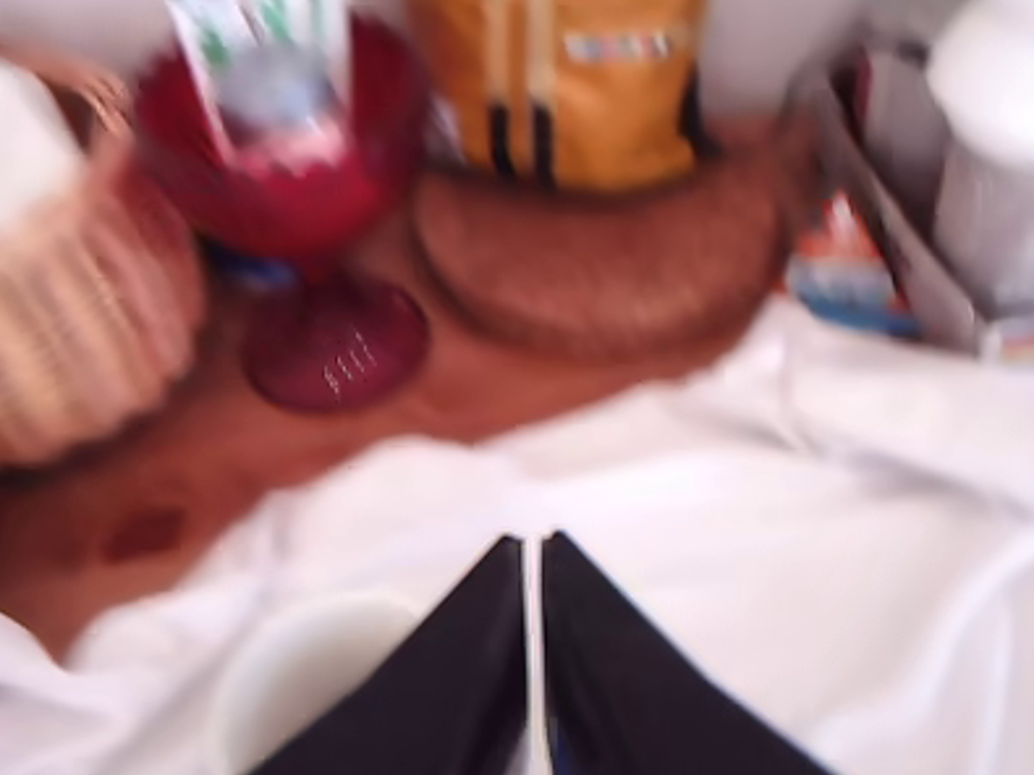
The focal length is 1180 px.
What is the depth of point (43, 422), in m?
0.51
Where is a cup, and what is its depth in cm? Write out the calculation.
Position in the image: (320, 650)
Opposite edges: (211, 733), (385, 595)
Span in pixels = √((385 - 211)² + (733 - 595)²) = 222 px
True span ≈ 7.2 cm
Distance from the camera = focal length · true span / span in pixels = 1180 · 7.2 / 222 = 38.3 cm
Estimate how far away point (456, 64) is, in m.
0.56
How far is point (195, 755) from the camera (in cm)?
41.9
